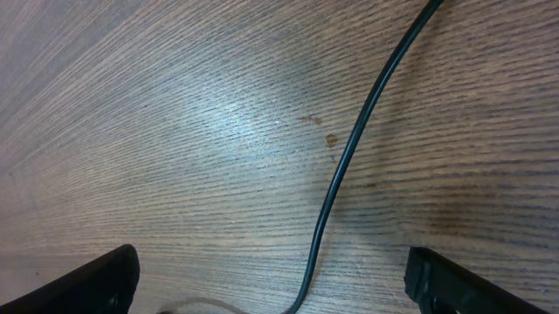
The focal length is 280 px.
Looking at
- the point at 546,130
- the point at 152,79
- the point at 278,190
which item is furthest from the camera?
the point at 152,79

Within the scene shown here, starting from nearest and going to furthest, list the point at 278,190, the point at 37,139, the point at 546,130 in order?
the point at 546,130
the point at 278,190
the point at 37,139

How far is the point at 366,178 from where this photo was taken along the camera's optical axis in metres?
0.116

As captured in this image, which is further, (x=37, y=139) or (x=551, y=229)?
(x=37, y=139)

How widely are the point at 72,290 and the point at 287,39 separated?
11.3cm

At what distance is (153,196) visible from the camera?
192 mm

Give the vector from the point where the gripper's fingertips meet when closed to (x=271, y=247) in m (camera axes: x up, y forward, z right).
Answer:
(-0.013, 0.053, -0.003)

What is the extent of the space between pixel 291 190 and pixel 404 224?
5.1 cm

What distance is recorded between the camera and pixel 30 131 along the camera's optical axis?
0.899 ft

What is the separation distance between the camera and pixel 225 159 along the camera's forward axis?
6.00 inches

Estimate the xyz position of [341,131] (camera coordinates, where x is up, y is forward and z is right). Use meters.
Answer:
(0.010, 0.118, 0.027)

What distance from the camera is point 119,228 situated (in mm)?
223

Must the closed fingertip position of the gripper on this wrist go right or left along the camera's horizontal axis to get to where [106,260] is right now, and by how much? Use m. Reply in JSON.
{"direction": "left", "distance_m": 0.047}

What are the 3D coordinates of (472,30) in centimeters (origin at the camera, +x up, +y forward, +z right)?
(4.1, 9.0, 6.3)

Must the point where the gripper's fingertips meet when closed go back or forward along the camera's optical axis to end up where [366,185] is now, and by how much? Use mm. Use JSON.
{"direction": "forward", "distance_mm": 22}

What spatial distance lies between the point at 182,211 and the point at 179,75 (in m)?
0.083

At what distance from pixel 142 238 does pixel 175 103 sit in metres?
0.109

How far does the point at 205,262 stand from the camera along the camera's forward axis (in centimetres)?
17.7

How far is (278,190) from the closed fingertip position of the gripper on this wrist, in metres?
0.048

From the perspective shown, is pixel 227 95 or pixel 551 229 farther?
pixel 227 95

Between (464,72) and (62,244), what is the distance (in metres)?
0.360

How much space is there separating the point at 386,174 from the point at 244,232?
0.083 meters

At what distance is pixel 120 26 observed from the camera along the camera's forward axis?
17.6cm

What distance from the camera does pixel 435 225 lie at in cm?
10.6

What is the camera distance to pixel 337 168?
4.38 inches

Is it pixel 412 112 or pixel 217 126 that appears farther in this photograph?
pixel 217 126

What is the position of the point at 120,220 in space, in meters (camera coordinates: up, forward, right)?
(-0.050, 0.220, -0.122)
